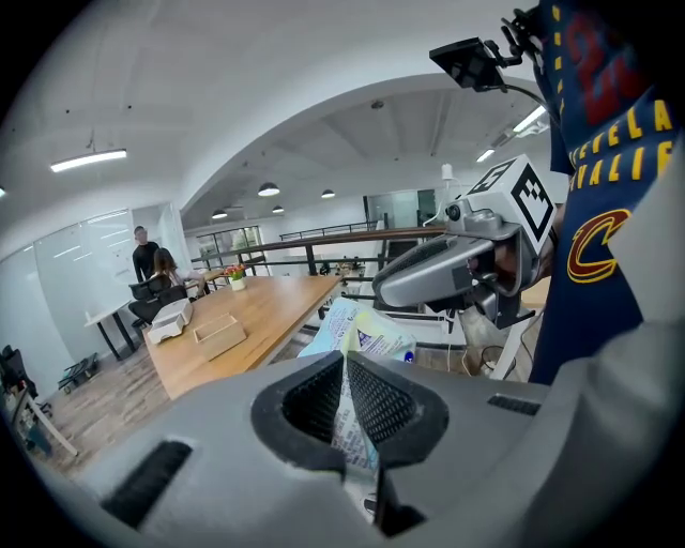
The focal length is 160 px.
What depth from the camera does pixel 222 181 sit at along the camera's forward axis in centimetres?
402.0

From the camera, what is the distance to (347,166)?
18.400 ft

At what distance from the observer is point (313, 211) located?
6607 mm

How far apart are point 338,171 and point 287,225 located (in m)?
3.274

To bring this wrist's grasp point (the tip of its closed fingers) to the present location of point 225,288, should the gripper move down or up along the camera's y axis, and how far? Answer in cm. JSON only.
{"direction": "down", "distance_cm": 6.7}

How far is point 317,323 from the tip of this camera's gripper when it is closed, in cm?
173.6

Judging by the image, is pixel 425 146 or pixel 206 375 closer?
pixel 206 375

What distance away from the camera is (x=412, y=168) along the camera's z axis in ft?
16.975

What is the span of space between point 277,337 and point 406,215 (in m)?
6.749

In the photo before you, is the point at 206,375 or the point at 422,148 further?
the point at 422,148

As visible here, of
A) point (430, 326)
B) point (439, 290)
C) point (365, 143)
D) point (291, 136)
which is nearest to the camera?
point (439, 290)

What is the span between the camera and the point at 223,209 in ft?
15.987

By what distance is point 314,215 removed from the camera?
6.687 meters

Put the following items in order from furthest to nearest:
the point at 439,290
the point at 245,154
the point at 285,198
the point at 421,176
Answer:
1. the point at 285,198
2. the point at 421,176
3. the point at 245,154
4. the point at 439,290

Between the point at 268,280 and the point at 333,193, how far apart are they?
227.94 inches

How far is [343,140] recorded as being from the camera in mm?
3908

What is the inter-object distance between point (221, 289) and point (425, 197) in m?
6.968

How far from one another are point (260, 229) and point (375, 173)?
18.143 feet

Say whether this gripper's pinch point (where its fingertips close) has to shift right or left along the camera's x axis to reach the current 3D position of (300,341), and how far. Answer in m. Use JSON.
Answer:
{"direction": "left", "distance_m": 0.449}

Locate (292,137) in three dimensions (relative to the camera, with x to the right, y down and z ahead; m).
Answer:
(-1.252, -3.432, 3.261)

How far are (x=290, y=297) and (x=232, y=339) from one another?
38.5 cm

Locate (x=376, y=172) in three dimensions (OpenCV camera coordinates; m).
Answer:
(1.293, -3.856, 5.528)

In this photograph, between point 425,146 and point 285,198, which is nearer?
point 425,146

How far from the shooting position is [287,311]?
67.8cm

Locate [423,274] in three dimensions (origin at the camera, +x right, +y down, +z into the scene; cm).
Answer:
(6.3, 0.1, 11.8)

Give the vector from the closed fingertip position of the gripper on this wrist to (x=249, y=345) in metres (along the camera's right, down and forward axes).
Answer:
(-0.327, 0.195, 0.375)

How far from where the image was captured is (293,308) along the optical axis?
0.703 m
